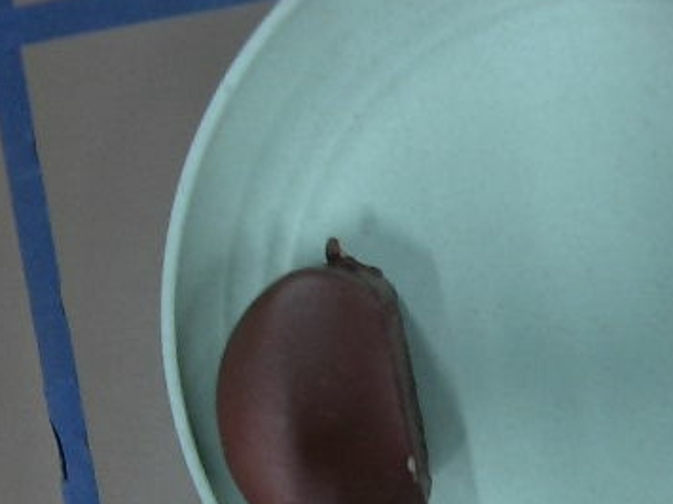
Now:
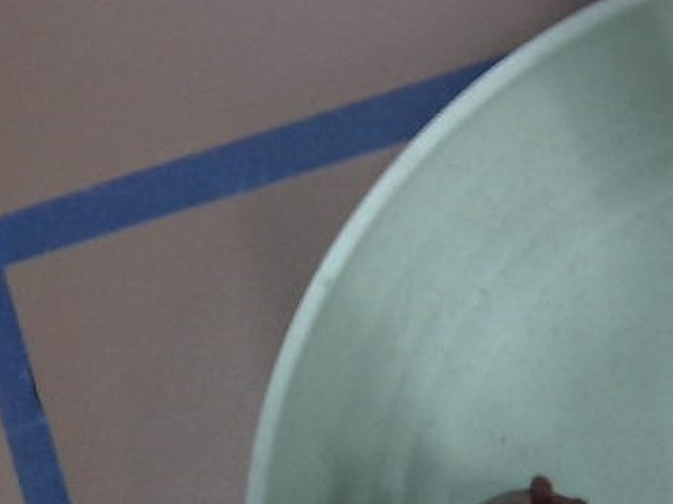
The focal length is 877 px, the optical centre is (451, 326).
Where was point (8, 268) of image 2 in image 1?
[24, 47]
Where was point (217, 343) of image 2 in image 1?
[179, 127]
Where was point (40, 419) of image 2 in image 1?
[36, 171]
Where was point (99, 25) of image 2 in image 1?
out of view
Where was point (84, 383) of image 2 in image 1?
[73, 147]
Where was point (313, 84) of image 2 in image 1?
out of view
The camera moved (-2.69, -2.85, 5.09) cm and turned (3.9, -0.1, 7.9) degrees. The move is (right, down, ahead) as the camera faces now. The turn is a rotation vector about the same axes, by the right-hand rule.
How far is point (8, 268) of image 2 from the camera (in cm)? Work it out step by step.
In image 1: (24, 47)
Lens distortion: small
With the camera's turn undone = (24, 47) rotated by (-3.9, 0.1, -7.9) degrees = (3, 171)
Disparity in y = 171 - 268 = -97 px
Pixels from centre = 171 - 326 = -155 px
Depth = (focal length * move down - pixels from centre * move ahead) / disparity = (877 * (-2.85) - (-155) * 5.09) / (-97) = (-2499.45 - (-788.95)) / (-97) = -1710.5 / (-97) = 17.6 cm
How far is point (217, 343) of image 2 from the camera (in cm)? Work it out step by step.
In image 1: (179, 127)
Lens distortion: small
With the camera's turn undone = (179, 127) rotated by (-3.9, 0.1, -7.9) degrees = (163, 227)
Disparity in y = 227 - 343 = -116 px
Pixels from centre = 227 - 326 = -99 px
Depth = (focal length * move down - pixels from centre * move ahead) / disparity = (877 * (-2.85) - (-99) * 5.09) / (-116) = (-2499.45 - (-503.91)) / (-116) = -1995.54 / (-116) = 17.2 cm
